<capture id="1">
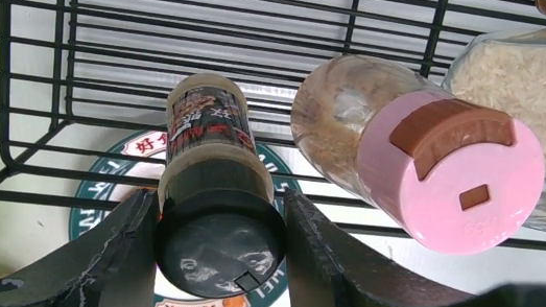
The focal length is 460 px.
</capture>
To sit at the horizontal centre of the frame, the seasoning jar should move left.
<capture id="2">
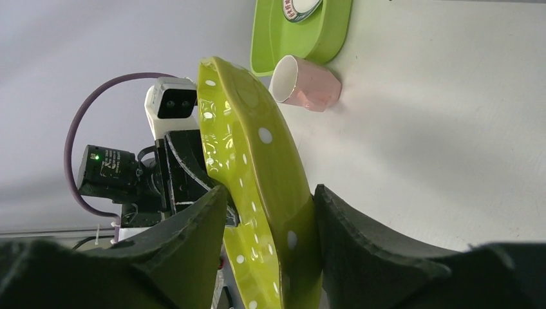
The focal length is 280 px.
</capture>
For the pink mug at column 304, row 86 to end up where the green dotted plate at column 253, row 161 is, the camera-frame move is 6.0 centimeters left, 11.8 centimeters down and 33.5 centimeters back.
